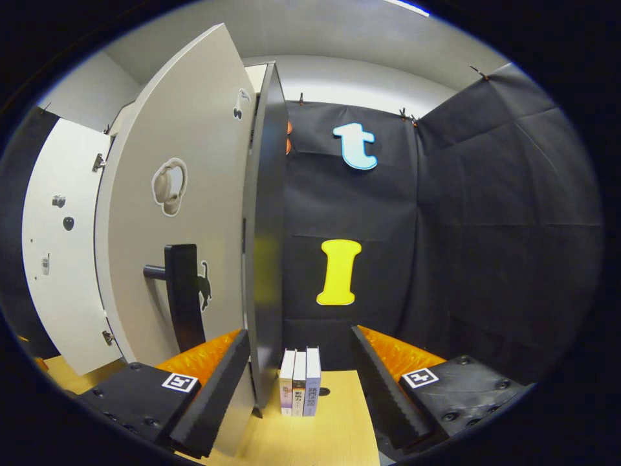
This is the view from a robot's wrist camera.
Please estimate how far the spot at (307, 156) lies from the spot at (348, 230). Measure in cm. No need to be exact.
38
Does the spot at (380, 215) fall at a range of less than 30 cm from the camera?
No
What's the z-distance of the spot at (348, 230) from the camera? Measure in cm. No need to be exact.
78
Could you estimate how far the spot at (288, 153) is from the camera? Measure in cm. No need to be exact.
79
Check if the spot at (255, 235) is closer to camera than the spot at (373, 223).
Yes
